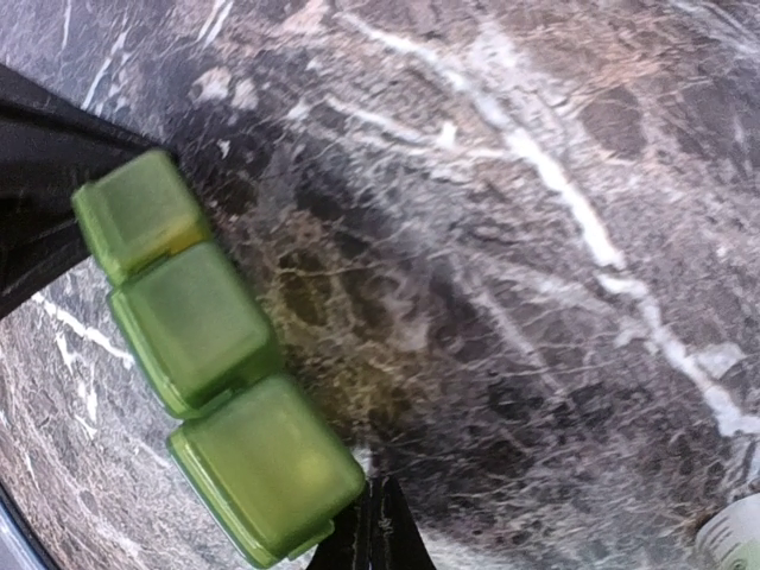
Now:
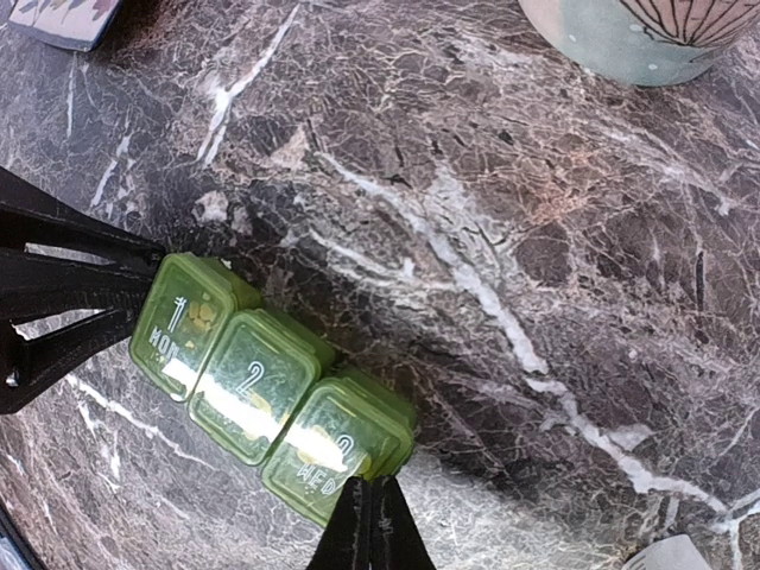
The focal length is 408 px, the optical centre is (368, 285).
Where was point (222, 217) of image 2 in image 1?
[222, 95]
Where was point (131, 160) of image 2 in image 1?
[125, 55]
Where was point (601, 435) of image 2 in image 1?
[687, 355]
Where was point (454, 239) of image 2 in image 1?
[503, 99]
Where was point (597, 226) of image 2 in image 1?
[672, 95]
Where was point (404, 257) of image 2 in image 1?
[442, 119]
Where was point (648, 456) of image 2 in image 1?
[737, 387]
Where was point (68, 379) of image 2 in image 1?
[46, 308]
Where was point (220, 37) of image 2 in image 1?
out of view
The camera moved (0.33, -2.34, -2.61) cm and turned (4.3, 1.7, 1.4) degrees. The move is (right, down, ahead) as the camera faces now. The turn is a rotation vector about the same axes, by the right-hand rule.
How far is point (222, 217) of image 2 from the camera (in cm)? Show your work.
Match in image 1: (222, 95)
Lens distortion: too large to triangulate
Depth ≈ 13.6 cm
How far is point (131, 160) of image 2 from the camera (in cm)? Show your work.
Match in image 1: (125, 55)
Lens distortion: too large to triangulate
Depth ≈ 15.2 cm
